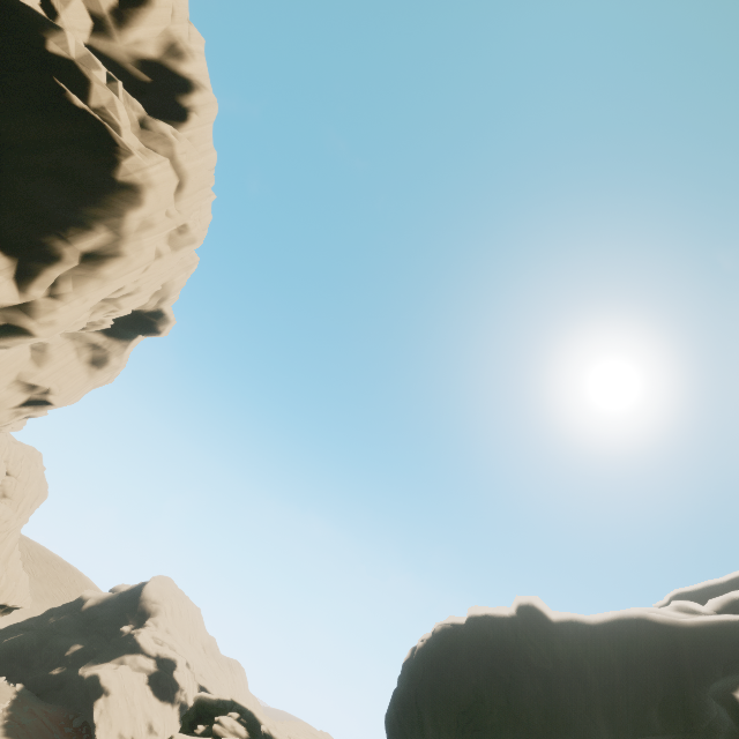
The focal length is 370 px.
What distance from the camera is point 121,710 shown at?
165 feet

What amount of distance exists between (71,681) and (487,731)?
6456cm

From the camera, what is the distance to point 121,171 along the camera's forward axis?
67.4 ft

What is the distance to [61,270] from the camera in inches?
914

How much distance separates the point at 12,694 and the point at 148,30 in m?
80.0

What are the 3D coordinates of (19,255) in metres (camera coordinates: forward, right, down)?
(21.44, -20.33, -6.60)

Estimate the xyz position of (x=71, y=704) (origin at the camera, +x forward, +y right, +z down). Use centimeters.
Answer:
(5241, -4233, 4758)

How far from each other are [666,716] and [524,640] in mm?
9067

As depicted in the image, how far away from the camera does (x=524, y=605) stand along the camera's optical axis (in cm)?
2700

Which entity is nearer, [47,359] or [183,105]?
[183,105]

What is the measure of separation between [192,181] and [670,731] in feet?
136

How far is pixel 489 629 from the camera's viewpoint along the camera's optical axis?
94.2ft

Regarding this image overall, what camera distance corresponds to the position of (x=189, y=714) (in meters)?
20.3

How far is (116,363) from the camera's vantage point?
132 feet

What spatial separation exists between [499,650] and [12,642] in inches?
3146

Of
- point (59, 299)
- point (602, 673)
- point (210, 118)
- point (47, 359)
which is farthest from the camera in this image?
point (47, 359)

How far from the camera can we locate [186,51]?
23906 mm

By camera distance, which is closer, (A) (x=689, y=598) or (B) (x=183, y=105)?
(B) (x=183, y=105)

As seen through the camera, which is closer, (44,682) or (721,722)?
(721,722)

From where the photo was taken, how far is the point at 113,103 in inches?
769

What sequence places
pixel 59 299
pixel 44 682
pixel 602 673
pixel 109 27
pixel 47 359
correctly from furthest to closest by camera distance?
pixel 44 682 > pixel 47 359 > pixel 59 299 > pixel 602 673 > pixel 109 27

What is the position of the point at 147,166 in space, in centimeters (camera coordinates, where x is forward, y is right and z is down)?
(2120, -1276, -1163)

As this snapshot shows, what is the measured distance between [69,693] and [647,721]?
72.5m
